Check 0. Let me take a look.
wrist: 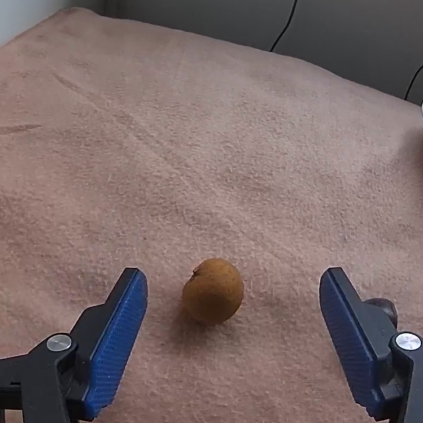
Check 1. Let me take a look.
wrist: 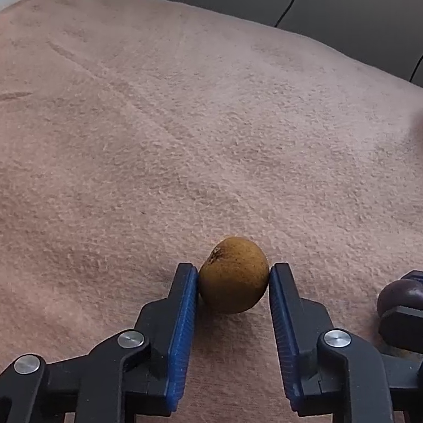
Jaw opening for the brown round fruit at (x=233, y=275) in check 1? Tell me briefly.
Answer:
My estimate is 2.4 centimetres.
